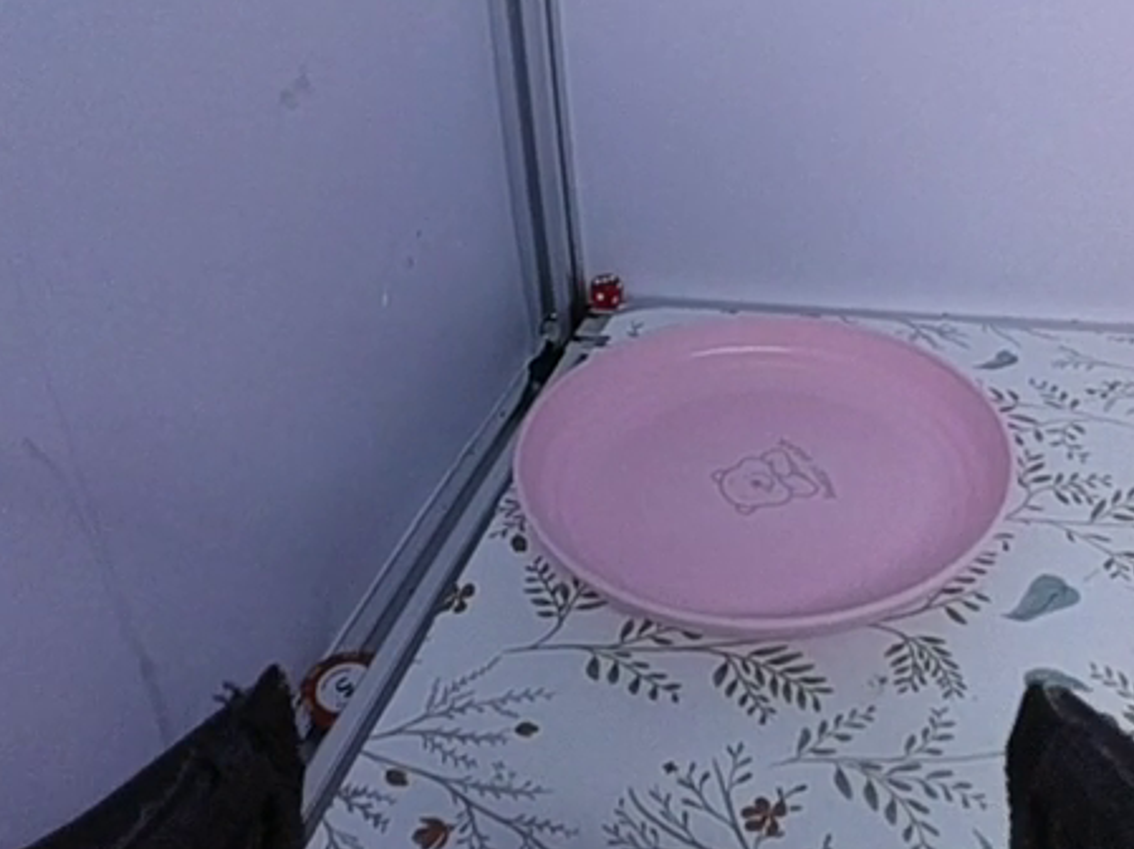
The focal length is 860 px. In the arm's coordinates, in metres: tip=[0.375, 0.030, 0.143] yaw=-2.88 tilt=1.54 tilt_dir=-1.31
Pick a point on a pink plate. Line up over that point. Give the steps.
Pink plate: at (761, 466)
Where the gripper would land: below the picture
Error right in the picture: about 0.036 m
Error up in the picture: about 0.225 m
Picture right, in the arm's axes = (cos(yaw), sin(yaw)) = (cos(-2.88), sin(-2.88)) = (-0.966, -0.259)
Picture up, in the arm's axes = (-sin(yaw), cos(yaw)) = (0.259, -0.966)
Move = error right * picture right + error up * picture up = 0.036 * (-0.966, -0.259) + 0.225 * (0.259, -0.966) = (0.023, -0.227) m
Target = tip + move = (0.375, 0.030) + (0.023, -0.227) = (0.398, -0.197) m
Length of the move = sqrt(0.023^2 + (-0.227)^2) = 0.228 m
Lined up already (within 0.02 m)? 0.228 >= 0.02, so no
